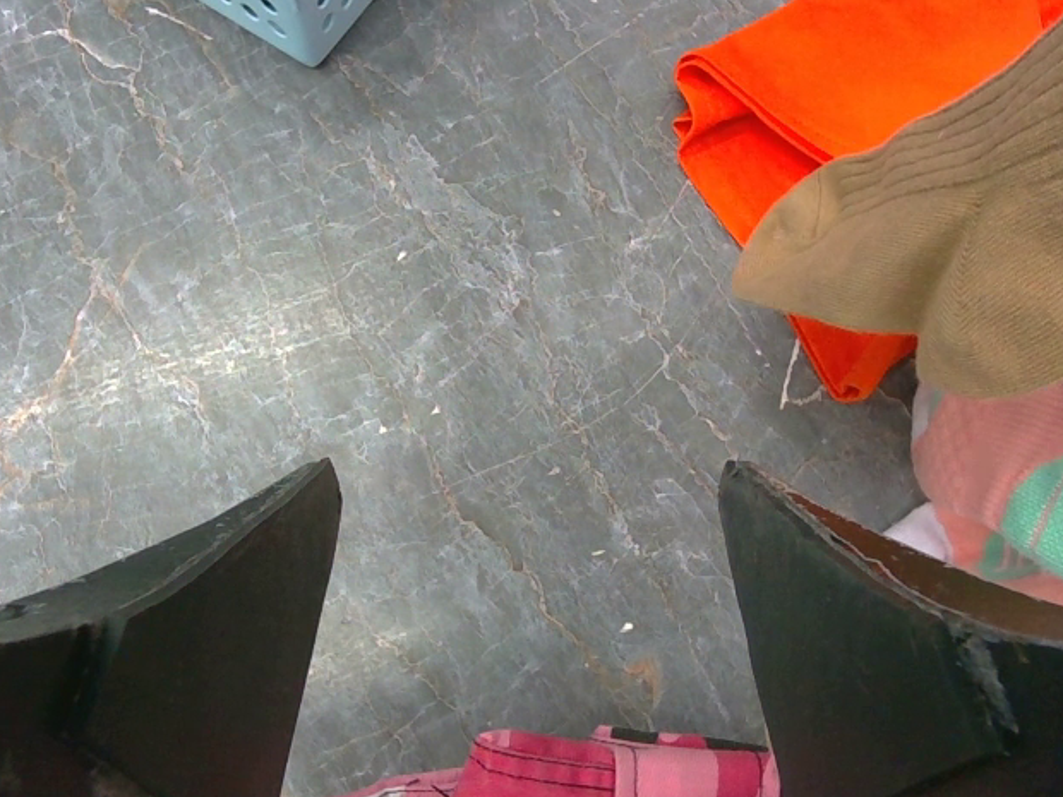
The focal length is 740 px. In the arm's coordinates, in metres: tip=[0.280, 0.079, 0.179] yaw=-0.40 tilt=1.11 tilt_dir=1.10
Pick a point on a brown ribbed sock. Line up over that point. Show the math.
Brown ribbed sock: pixel (1056, 206)
Where the gripper would land: (477, 519)
Offset right in the picture ≈ 0.112 m
Offset up in the picture ≈ 0.058 m
Picture right, in the arm's axes = (cos(yaw), sin(yaw)) = (cos(-0.40), sin(-0.40)) = (0.921, -0.389)
Picture up, in the arm's axes = (-sin(yaw), cos(yaw)) = (0.389, 0.921)
Move = offset right · picture right + offset up · picture up = 0.112 · (0.921, -0.389) + 0.058 · (0.389, 0.921) = (0.126, 0.010) m
Target = tip + move = (0.280, 0.079) + (0.126, 0.010) = (0.406, 0.089) m
Length of the move = √(0.126² + 0.010²) = 0.126 m
Lined up already (within 0.02 m)? 0.126 ≥ 0.02, so no
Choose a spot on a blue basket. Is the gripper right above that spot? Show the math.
Blue basket: pixel (300, 12)
Where the gripper would land: (477, 519)
Offset right in the picture ≈ -0.080 m
Offset up in the picture ≈ 0.205 m
Picture right, in the arm's axes = (cos(yaw), sin(yaw)) = (cos(-0.40), sin(-0.40)) = (0.921, -0.389)
Picture up, in the arm's axes = (-sin(yaw), cos(yaw)) = (0.389, 0.921)
Move = offset right · picture right + offset up · picture up = -0.080 · (0.921, -0.389) + 0.205 · (0.389, 0.921) = (0.006, 0.220) m
Target = tip + move = (0.280, 0.079) + (0.006, 0.220) = (0.286, 0.299) m
Length of the move = √(0.006² + 0.220²) = 0.220 m
Lined up (within 0.02 m)? 0.220 ≥ 0.02, so no
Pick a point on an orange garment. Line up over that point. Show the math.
Orange garment: pixel (875, 48)
Where the gripper would land: (477, 519)
Offset right in the picture ≈ 0.182 m
Offset up in the picture ≈ 0.221 m
Picture right, in the arm's axes = (cos(yaw), sin(yaw)) = (cos(-0.40), sin(-0.40)) = (0.921, -0.389)
Picture up, in the arm's axes = (-sin(yaw), cos(yaw)) = (0.389, 0.921)
Move = offset right · picture right + offset up · picture up = 0.182 · (0.921, -0.389) + 0.221 · (0.389, 0.921) = (0.254, 0.133) m
Target = tip + move = (0.280, 0.079) + (0.254, 0.133) = (0.534, 0.212) m
Length of the move = √(0.254² + 0.133²) = 0.287 m
Lined up already (within 0.02 m)? 0.287 ≥ 0.02, so no
